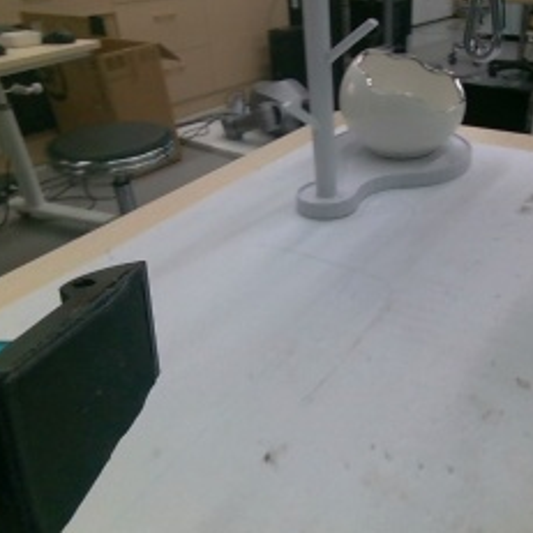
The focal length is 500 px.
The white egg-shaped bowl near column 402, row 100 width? 12.7 centimetres
